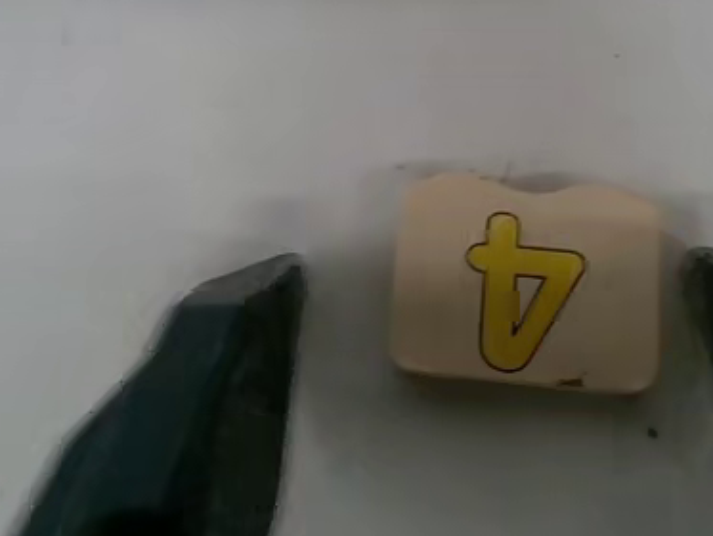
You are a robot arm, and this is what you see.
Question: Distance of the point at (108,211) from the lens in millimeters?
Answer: It's roughly 114 millimeters from the lens.

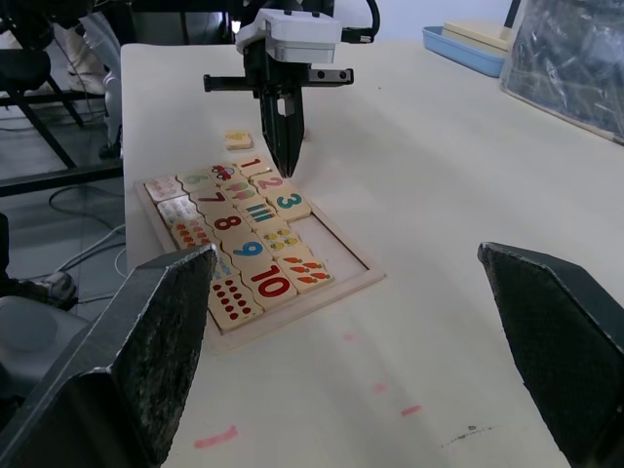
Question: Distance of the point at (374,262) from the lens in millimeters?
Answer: It's roughly 279 millimeters from the lens.

